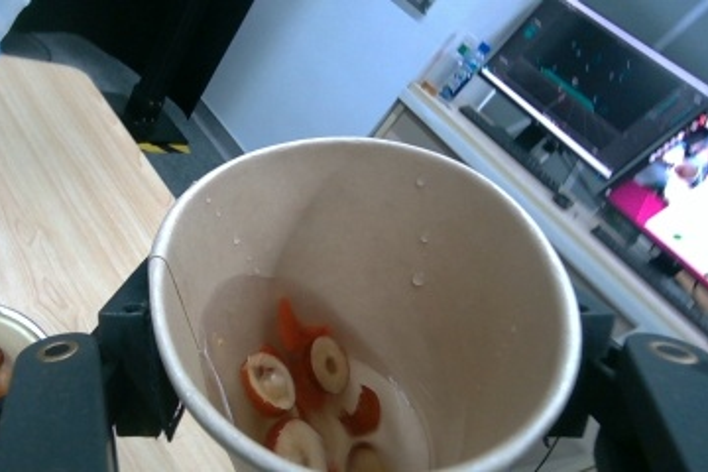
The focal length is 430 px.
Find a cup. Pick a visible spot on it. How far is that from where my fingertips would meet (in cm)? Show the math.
Where the fingertips would meet: pixel (331, 260), depth ≈ 11.2 cm
Cup: pixel (431, 256), depth ≈ 10.8 cm
Ahead = object depth - fingertip depth = 10.8 - 11.2 = -0.4 cm
Right of the fingertips ≈ 2.5 cm
Down from the fingertips ≈ -0.1 cm
Straight-line distance = √(ahead² + right² + down²) = √((-0.4)² + 2.5² + (-0.1)²) = 2.5 cm
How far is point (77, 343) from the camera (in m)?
0.07
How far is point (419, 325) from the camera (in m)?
0.12
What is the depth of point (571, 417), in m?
0.07
